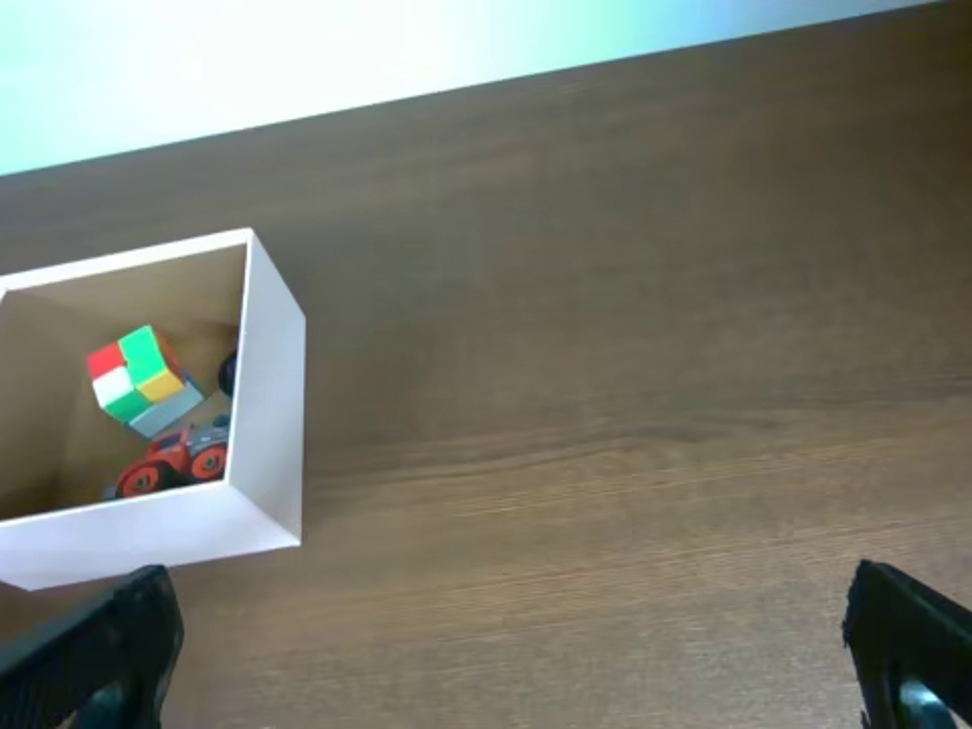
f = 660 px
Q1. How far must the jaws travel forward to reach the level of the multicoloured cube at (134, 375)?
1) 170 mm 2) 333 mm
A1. 2

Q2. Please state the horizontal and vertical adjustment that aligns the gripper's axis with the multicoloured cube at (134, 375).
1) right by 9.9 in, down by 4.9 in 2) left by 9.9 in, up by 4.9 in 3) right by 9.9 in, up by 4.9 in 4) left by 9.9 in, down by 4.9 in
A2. 4

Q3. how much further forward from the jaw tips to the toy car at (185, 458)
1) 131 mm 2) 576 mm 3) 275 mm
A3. 3

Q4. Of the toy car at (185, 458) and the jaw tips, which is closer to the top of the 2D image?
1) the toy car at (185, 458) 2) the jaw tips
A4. 1

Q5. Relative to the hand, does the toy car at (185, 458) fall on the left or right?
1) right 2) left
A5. 2

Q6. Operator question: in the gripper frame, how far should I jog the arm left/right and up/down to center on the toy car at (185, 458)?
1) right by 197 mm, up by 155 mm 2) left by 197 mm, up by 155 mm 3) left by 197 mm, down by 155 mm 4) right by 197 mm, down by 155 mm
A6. 3

